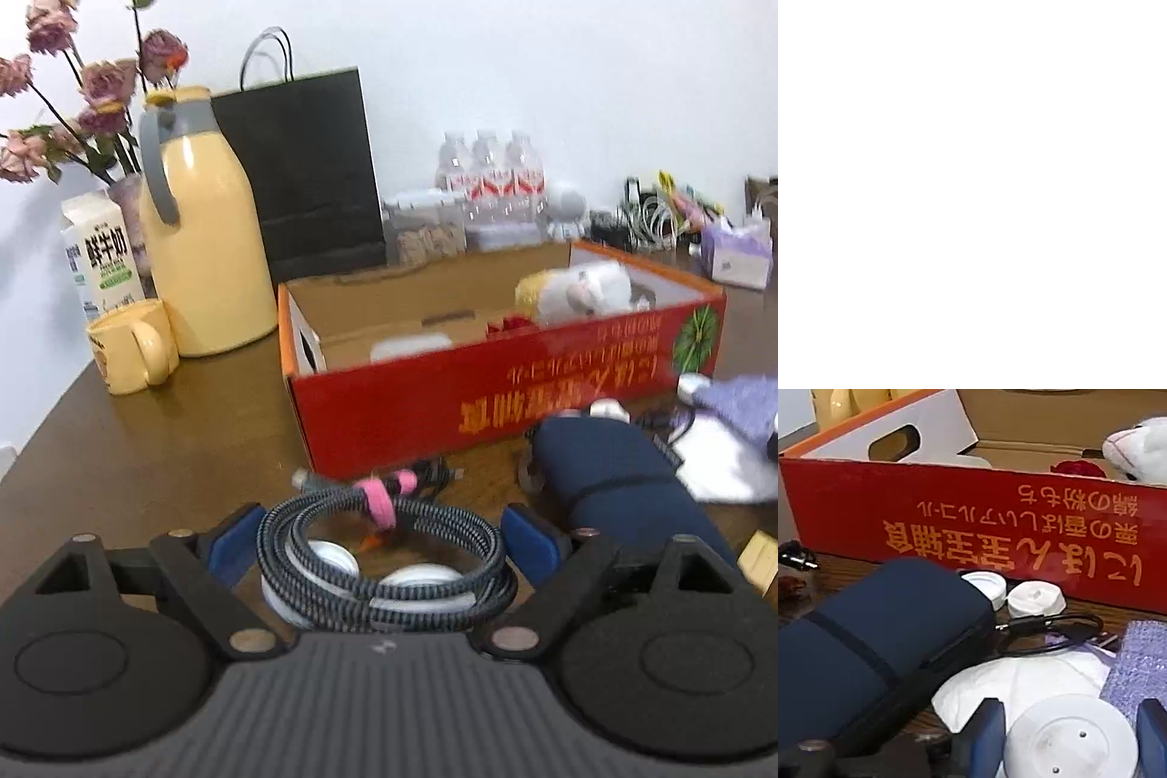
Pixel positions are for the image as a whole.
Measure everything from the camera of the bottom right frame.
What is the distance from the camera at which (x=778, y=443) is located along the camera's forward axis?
26.73 inches

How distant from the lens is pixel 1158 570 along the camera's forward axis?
0.800 feet

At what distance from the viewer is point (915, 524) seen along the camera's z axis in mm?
305

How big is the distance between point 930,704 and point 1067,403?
0.330 meters

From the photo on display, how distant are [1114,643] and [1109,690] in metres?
0.056

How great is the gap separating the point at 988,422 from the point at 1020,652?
0.324 meters

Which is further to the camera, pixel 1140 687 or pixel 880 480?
pixel 880 480

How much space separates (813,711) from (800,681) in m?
0.017

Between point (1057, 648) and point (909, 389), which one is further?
point (909, 389)

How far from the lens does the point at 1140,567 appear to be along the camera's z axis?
24.8 cm

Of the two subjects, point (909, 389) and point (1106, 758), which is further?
point (909, 389)

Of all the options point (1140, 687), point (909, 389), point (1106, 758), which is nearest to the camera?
point (1106, 758)

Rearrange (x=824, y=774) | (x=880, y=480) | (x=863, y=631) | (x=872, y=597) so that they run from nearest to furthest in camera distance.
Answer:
(x=824, y=774) → (x=863, y=631) → (x=872, y=597) → (x=880, y=480)

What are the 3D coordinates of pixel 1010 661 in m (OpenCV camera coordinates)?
(0.016, 0.033, 0.226)

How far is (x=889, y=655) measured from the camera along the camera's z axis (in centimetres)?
21.3

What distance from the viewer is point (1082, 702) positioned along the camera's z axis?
0.138 m

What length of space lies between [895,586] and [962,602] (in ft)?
0.109

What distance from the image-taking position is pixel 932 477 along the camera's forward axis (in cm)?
28.0

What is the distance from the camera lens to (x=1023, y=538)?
0.273m

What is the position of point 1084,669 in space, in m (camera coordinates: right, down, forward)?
(0.045, 0.035, 0.212)

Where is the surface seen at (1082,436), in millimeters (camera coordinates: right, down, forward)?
(96, -132, 467)

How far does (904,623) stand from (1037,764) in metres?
0.114

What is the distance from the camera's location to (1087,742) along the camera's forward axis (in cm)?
13.0
